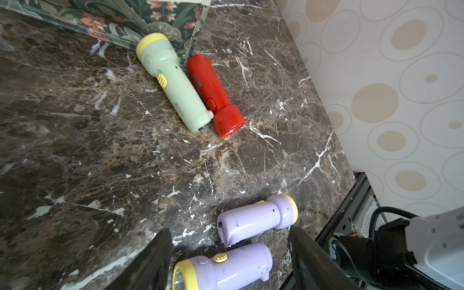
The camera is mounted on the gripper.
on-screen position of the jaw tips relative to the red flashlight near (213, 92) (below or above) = below
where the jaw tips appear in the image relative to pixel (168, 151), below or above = below
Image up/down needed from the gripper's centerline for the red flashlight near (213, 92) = up
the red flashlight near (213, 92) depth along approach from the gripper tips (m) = 0.18
